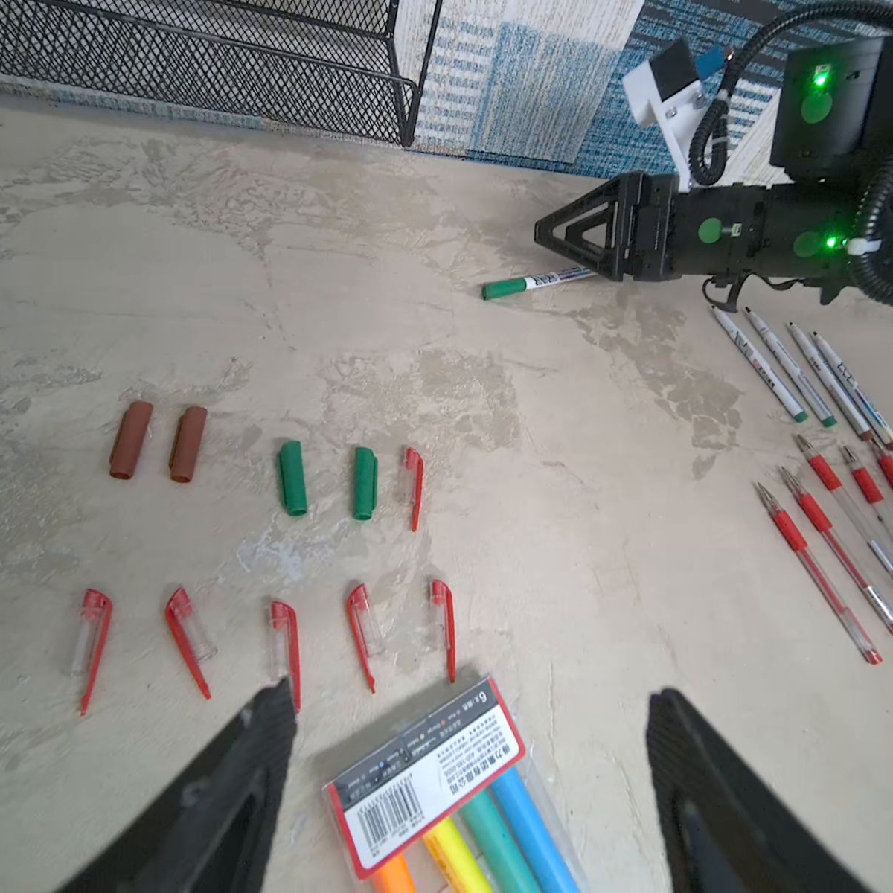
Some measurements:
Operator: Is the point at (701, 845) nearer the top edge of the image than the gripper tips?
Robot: No
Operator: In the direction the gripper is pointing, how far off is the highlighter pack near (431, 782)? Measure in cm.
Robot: 8.2 cm
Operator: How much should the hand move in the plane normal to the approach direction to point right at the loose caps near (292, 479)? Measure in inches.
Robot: 4.0 in to the left / 2.7 in down
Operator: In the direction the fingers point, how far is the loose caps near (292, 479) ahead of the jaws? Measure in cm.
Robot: 19.2 cm
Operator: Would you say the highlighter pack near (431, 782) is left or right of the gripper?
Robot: Left
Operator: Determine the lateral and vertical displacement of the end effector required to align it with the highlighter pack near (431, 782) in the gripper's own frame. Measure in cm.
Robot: 1.6 cm to the left / 15.9 cm down
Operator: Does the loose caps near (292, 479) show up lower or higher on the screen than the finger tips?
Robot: Higher
